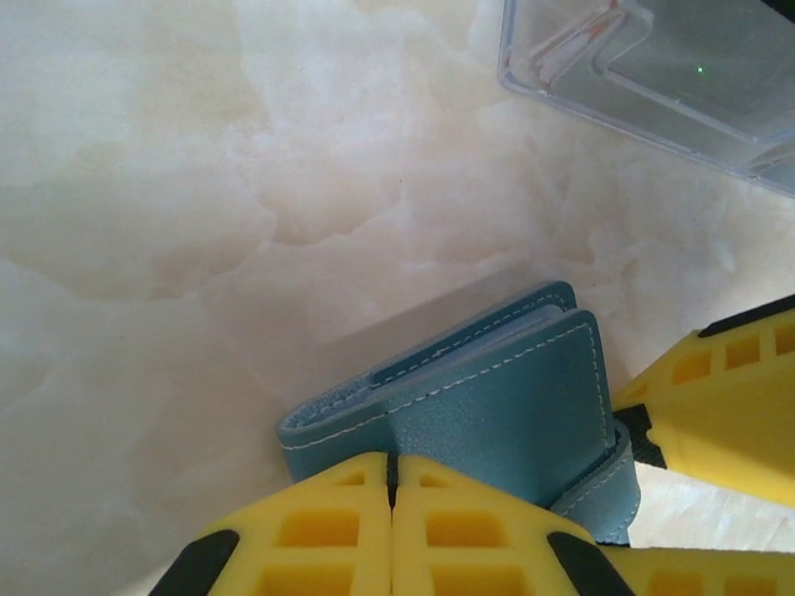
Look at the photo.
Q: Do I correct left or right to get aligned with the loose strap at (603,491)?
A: Right
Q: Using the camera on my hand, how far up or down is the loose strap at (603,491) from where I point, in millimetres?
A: 20 millimetres down
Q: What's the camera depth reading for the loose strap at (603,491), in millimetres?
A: 116 millimetres
